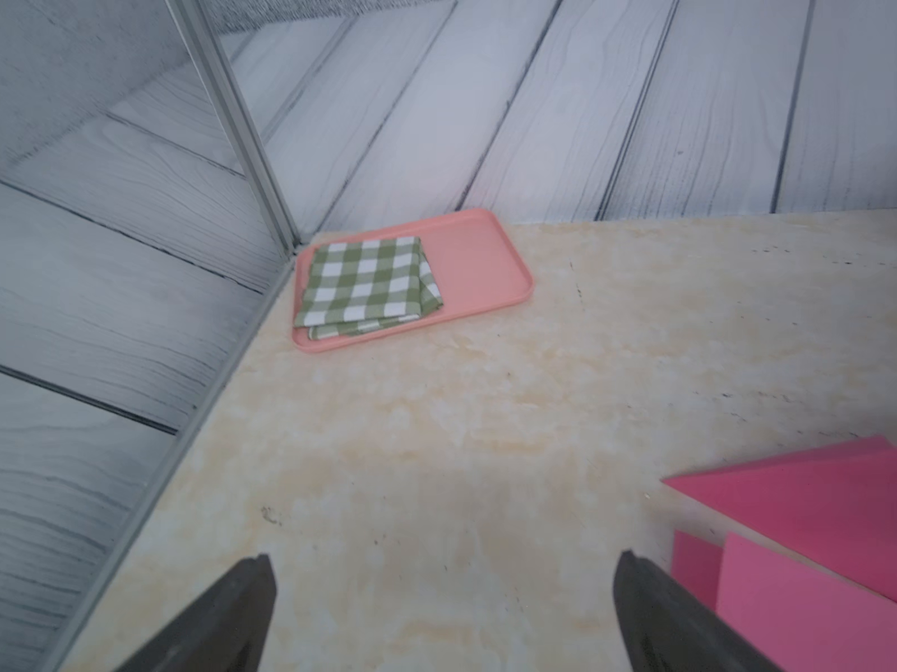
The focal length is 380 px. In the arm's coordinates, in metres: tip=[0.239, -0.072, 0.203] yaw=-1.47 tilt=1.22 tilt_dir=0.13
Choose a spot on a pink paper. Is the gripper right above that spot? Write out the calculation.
Pink paper: at (865, 512)
Spot straight below the gripper: (454, 656)
Error right in the picture ≈ 0.247 m
Error up in the picture ≈ 0.054 m
Picture right, in the arm's axes = (cos(yaw), sin(yaw)) = (cos(-1.47), sin(-1.47)) = (0.101, -0.995)
Picture up, in the arm's axes = (-sin(yaw), cos(yaw)) = (0.995, 0.101)
Move = error right * picture right + error up * picture up = 0.247 * (0.101, -0.995) + 0.054 * (0.995, 0.101) = (0.079, -0.240) m
Goal = tip + move = (0.239, -0.072) + (0.079, -0.240) = (0.318, -0.312) m
Distance to move = sqrt(0.079^2 + (-0.240)^2) = 0.253 m
Lined up (within 0.02 m)? 0.253 >= 0.02, so no
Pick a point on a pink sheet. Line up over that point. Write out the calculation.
Pink sheet: at (697, 556)
Spot straight below the gripper: (454, 656)
Error right in the picture ≈ 0.170 m
Error up in the picture ≈ 0.049 m
Picture right, in the arm's axes = (cos(yaw), sin(yaw)) = (cos(-1.47), sin(-1.47)) = (0.101, -0.995)
Picture up, in the arm's axes = (-sin(yaw), cos(yaw)) = (0.995, 0.101)
Move = error right * picture right + error up * picture up = 0.170 * (0.101, -0.995) + 0.049 * (0.995, 0.101) = (0.066, -0.164) m
Goal = tip + move = (0.239, -0.072) + (0.066, -0.164) = (0.305, -0.236) m
Distance to move = sqrt(0.066^2 + (-0.164)^2) = 0.177 m
Already lined up (within 0.02 m)? 0.177 >= 0.02, so no
